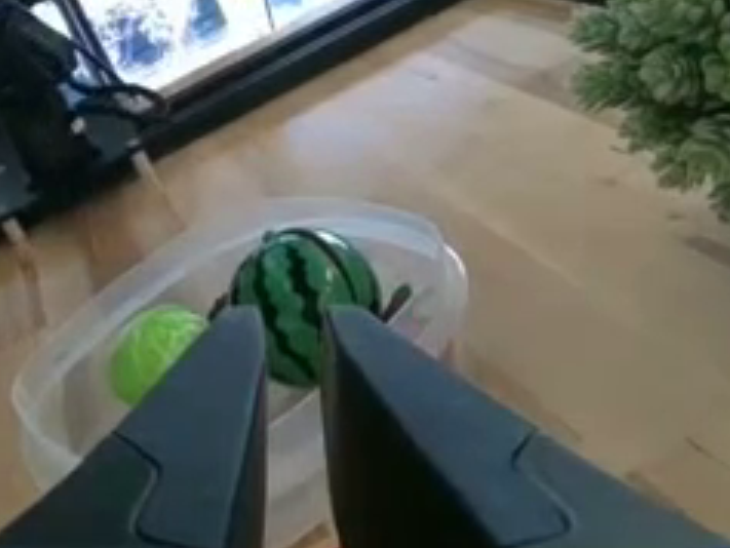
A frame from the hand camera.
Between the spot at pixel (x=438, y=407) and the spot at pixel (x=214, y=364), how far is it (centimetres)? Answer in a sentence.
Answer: The 3D distance between the spot at pixel (x=214, y=364) and the spot at pixel (x=438, y=407) comes to 2.0 cm.
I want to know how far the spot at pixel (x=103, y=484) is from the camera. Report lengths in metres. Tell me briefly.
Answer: The depth of the spot at pixel (x=103, y=484) is 0.066 m.
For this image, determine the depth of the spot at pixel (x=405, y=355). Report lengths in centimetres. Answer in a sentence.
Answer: The spot at pixel (x=405, y=355) lies at roughly 9.4 cm from the camera.
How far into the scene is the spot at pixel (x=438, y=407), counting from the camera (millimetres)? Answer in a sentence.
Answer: Relative to the camera, the spot at pixel (x=438, y=407) sits at a depth of 82 mm.
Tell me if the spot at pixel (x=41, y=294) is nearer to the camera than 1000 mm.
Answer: yes
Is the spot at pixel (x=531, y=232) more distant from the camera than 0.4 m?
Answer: yes
